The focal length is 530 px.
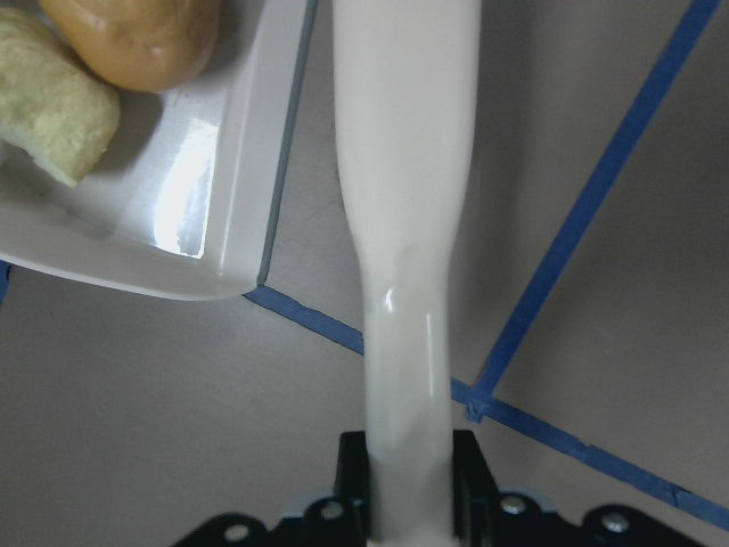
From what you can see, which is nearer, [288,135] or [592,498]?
[288,135]

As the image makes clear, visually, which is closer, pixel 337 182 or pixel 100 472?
pixel 337 182

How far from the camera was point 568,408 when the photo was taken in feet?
0.910

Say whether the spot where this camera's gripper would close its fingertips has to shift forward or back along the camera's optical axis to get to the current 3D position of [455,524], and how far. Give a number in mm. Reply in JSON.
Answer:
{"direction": "back", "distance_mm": 19}

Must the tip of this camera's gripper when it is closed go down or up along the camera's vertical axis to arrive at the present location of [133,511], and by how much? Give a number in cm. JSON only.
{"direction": "down", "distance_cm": 8.4}

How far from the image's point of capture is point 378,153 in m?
0.143

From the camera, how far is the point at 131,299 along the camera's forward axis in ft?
0.921

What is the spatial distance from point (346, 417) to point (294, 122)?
15.6cm

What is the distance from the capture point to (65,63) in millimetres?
220

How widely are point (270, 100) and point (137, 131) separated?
0.068 metres

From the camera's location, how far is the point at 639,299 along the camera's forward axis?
0.260 metres

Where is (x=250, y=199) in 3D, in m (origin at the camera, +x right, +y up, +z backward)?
(-0.058, 0.036, -0.263)

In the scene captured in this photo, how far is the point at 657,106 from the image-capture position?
23.8 centimetres

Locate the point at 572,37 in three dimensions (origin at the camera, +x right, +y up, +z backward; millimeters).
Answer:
(91, 105, -234)

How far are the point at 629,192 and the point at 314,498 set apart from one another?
0.682 ft

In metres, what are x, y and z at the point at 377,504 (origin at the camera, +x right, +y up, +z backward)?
(0.003, -0.061, -0.139)

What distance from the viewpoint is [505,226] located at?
25.7 centimetres

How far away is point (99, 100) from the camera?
229mm

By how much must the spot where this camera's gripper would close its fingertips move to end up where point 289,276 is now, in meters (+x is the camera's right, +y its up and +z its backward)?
(-0.051, 0.056, -0.111)

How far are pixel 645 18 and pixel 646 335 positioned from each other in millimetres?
148

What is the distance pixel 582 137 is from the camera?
24.4 centimetres

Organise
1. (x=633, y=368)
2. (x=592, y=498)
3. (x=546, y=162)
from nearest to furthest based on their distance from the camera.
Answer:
1. (x=546, y=162)
2. (x=633, y=368)
3. (x=592, y=498)

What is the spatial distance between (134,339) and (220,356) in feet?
0.155

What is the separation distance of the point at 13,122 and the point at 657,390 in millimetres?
325

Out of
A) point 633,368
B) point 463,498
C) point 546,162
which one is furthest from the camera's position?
point 633,368

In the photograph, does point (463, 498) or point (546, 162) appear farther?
point (546, 162)

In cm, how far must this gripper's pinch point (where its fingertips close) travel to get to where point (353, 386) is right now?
12.5
